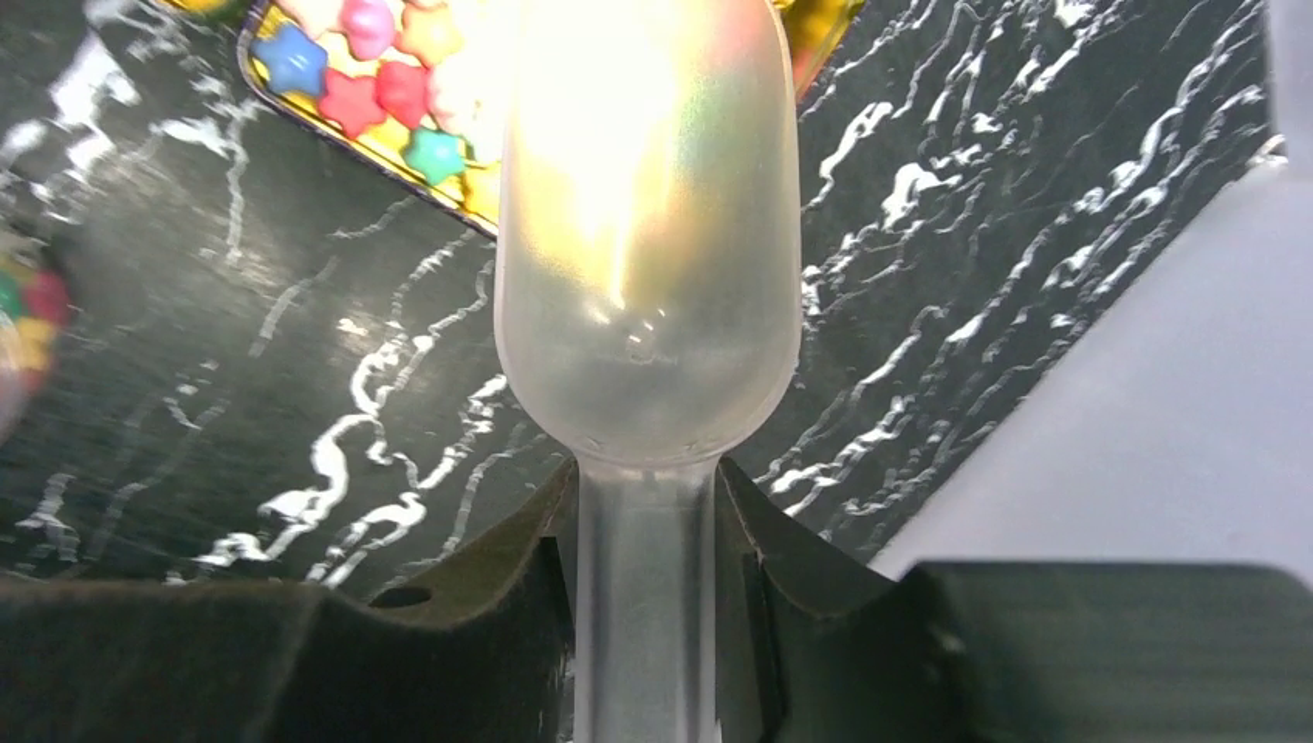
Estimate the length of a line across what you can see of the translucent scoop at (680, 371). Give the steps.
Actual size ≈ 5.2 cm
Edge pixels: (505, 371), (791, 371)
Apparent size = 791 − 505 = 286 px
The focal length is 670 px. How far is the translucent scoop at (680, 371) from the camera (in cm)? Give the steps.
Depth = focal length × actual size / apparent size = 670 × 5.2 / 286 = 12.2 cm
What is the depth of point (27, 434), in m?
0.252
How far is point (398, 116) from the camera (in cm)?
25.0
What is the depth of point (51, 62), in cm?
21.3
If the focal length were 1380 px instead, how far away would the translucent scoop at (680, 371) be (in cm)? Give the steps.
Depth = focal length × actual size / apparent size = 1380 × 5.2 / 286 = 25.1 cm
